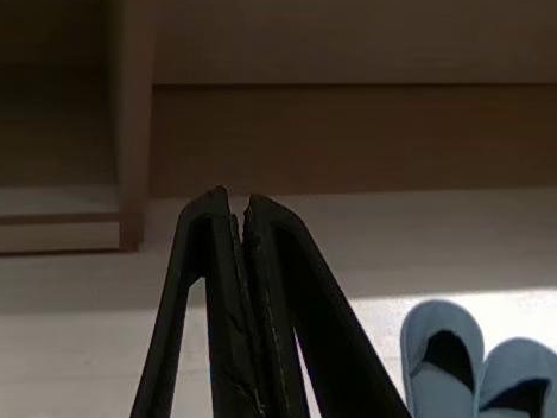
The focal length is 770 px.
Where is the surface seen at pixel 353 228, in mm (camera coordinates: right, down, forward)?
(116, 34, 1279)

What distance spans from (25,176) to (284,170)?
0.465 metres

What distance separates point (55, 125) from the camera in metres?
1.254

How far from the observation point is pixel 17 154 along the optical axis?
1.180 meters

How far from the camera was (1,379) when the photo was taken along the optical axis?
0.924 metres

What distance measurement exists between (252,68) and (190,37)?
0.150 m

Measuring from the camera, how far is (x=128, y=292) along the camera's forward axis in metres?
1.080

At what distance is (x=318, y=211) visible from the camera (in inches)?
50.63

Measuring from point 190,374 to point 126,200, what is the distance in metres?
0.302

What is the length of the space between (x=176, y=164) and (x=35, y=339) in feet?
1.542

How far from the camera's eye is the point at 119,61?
3.486ft

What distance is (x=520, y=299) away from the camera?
3.920 feet

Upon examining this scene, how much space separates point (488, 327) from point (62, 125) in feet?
2.423

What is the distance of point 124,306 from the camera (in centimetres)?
105.6

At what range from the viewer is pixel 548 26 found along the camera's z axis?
1719 millimetres

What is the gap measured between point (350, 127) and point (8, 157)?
0.675m

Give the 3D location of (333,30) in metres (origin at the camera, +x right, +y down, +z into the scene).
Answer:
(0.103, -0.360, 1.600)

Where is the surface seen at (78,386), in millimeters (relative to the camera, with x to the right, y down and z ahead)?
(-251, 223, 930)
